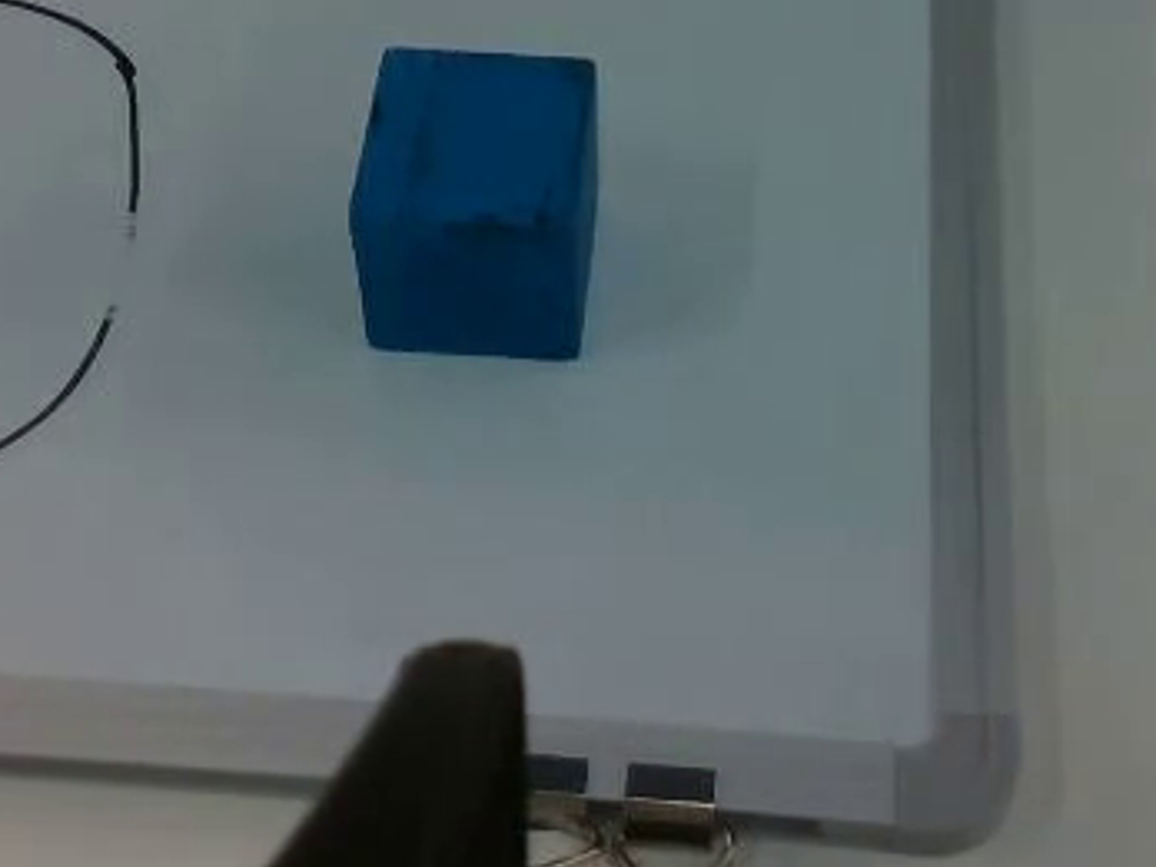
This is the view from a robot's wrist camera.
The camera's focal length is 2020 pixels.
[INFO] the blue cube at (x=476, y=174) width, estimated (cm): 5.0
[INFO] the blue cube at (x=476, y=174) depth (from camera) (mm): 424
